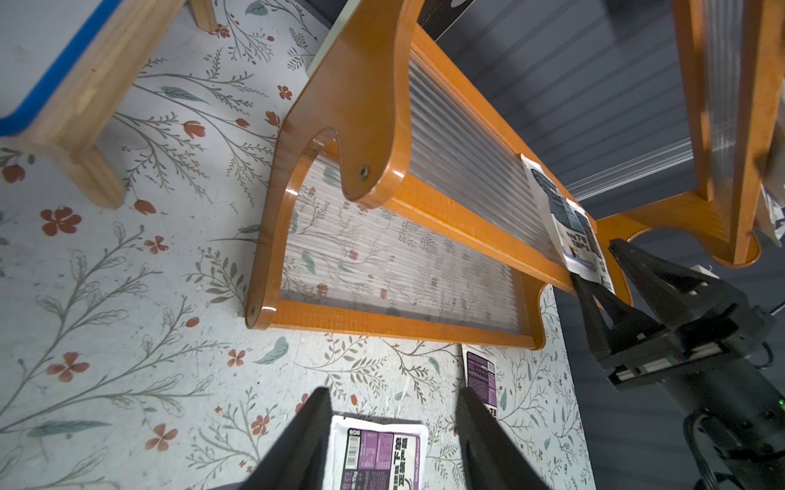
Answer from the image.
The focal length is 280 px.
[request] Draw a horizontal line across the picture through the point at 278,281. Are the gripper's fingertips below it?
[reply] yes
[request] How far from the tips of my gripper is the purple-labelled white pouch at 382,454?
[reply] about 8.2 in
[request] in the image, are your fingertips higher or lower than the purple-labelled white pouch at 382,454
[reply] higher
